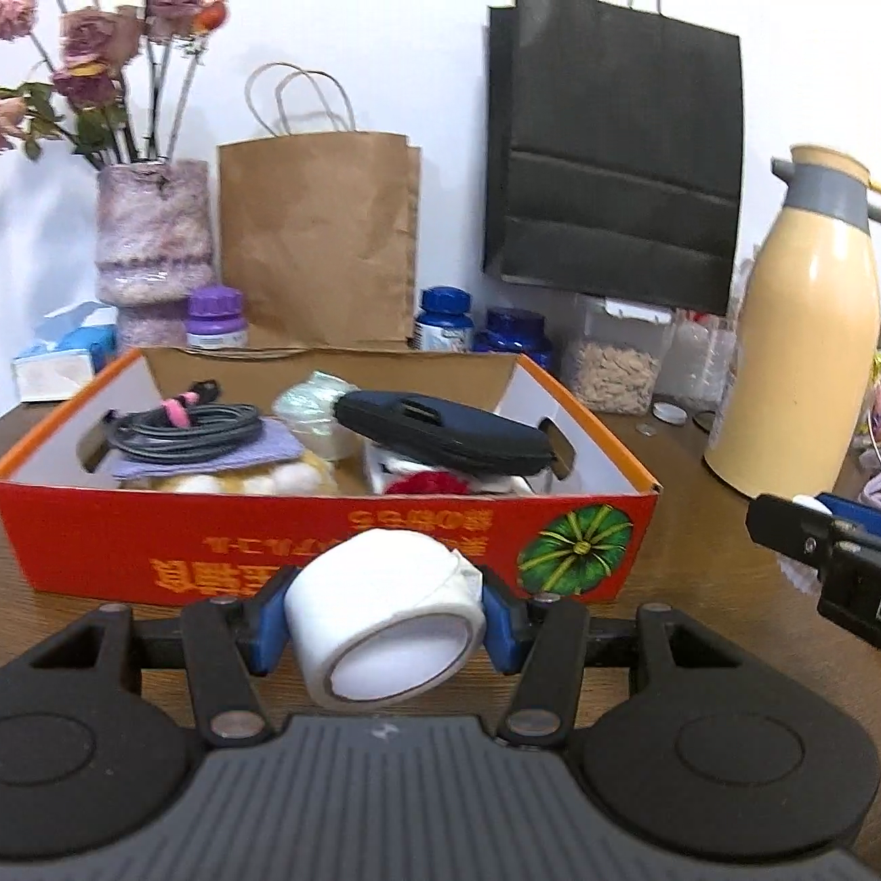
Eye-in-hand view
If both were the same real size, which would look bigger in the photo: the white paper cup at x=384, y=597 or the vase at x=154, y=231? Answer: the white paper cup
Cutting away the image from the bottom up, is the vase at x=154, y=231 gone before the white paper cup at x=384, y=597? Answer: no
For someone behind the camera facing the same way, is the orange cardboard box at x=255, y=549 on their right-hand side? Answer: no
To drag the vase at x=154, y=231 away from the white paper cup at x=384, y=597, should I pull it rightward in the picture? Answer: no
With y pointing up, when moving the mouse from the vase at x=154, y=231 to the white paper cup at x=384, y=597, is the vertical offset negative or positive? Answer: negative
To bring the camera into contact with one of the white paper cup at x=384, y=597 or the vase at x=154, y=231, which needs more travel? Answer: the vase
